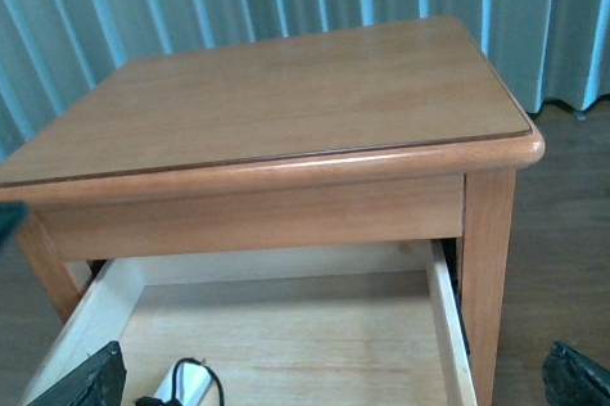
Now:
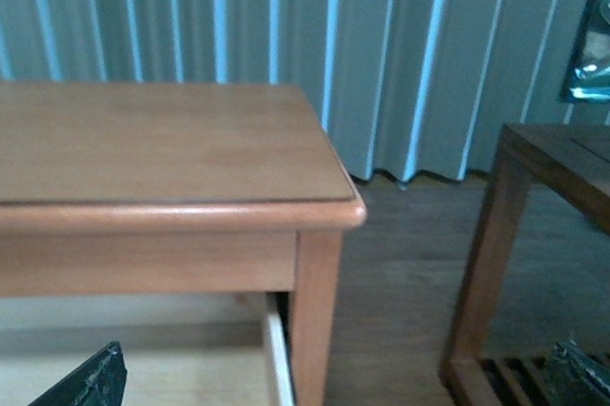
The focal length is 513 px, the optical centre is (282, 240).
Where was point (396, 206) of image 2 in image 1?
[573, 139]
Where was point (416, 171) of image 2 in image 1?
[598, 97]
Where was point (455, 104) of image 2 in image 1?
out of view
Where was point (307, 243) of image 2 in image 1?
[476, 185]
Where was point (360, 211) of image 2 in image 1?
[537, 145]
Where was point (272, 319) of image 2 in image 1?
[439, 267]
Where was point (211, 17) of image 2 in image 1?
out of view
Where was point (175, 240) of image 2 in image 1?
[336, 192]
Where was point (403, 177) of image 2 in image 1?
[582, 106]
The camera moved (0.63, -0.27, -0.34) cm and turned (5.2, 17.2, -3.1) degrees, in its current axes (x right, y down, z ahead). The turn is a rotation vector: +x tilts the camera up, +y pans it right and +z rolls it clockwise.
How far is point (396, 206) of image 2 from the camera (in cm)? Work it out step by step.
Match in image 1: (573, 139)
Lens distortion: small
With the camera's turn undone = (573, 139) rotated by (-5.2, -17.2, 3.1) degrees = (395, 205)
Shift in x = 395 − 396 = -1 px, too small to triangulate
Estimated depth ≈ 145.0 cm
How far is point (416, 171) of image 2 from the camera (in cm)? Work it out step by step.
Match in image 1: (598, 97)
Lens distortion: small
With the camera's turn undone = (598, 97) rotated by (-5.2, -17.2, 3.1) degrees = (415, 171)
Shift in x = 415 − 416 = -1 px, too small to triangulate
Estimated depth ≈ 157.3 cm
